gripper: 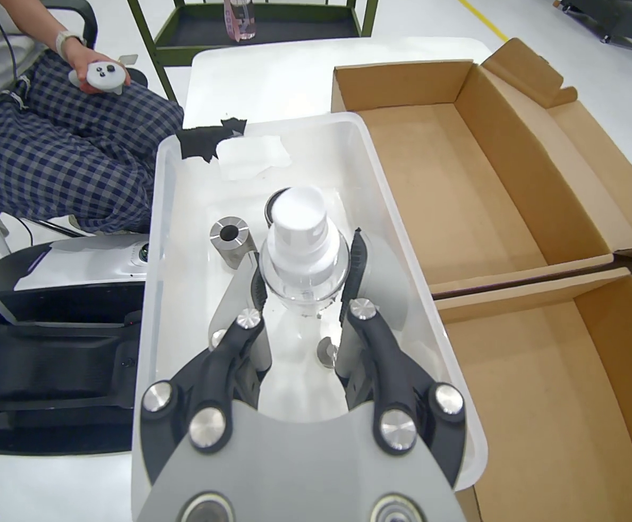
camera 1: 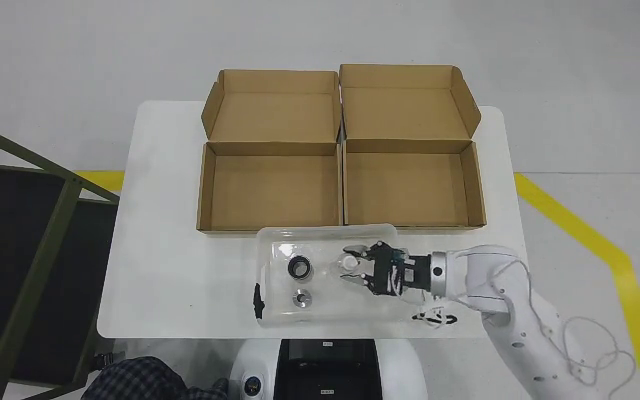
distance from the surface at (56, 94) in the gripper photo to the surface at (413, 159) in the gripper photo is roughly 68.1 cm
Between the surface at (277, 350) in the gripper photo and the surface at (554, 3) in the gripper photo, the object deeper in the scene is the surface at (554, 3) in the gripper photo.
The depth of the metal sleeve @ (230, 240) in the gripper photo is 25.4 cm.
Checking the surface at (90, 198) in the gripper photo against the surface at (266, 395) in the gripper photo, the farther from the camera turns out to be the surface at (90, 198) in the gripper photo.
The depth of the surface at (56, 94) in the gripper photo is 43.9 cm.
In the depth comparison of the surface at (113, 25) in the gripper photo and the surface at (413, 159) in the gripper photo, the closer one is the surface at (413, 159) in the gripper photo.
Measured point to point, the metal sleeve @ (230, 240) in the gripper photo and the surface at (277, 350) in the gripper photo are 11.8 cm apart.
